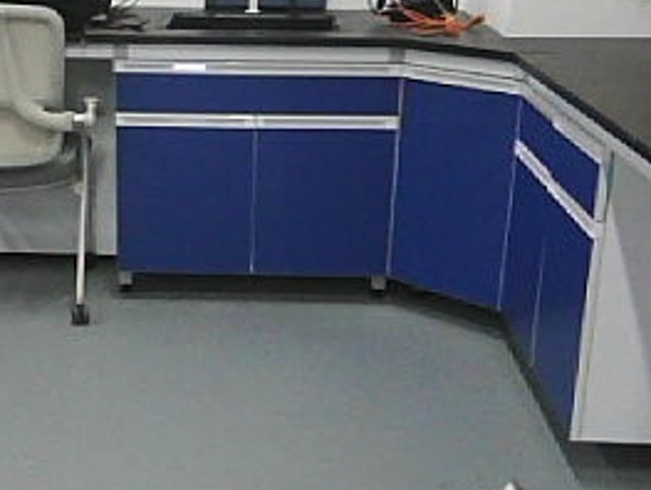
[INFO] farther from lens, pixel (300,102) or pixel (107,387): Pixel (300,102)
[INFO] pixel (280,191) camera distance: 347 centimetres
[INFO] camera range to pixel (451,305): 355 centimetres
[INFO] pixel (238,483) camera distance: 243 centimetres
[INFO] pixel (8,290) z-depth: 353 centimetres
[INFO] depth at pixel (431,97): 333 centimetres
[INFO] pixel (238,483) to pixel (451,305) dist: 128 centimetres
